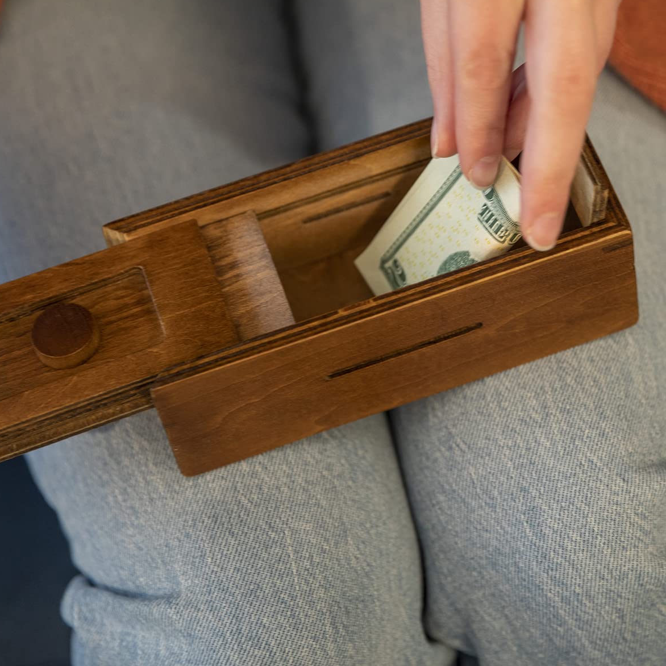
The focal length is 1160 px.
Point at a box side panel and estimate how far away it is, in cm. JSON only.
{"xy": [399, 355], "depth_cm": 32.8}
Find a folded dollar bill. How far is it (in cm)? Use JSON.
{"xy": [443, 226], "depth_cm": 33.6}
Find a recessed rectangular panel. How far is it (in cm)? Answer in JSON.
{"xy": [111, 319], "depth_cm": 32.5}
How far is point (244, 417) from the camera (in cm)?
33.0
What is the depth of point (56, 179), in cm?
40.5
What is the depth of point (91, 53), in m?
0.426
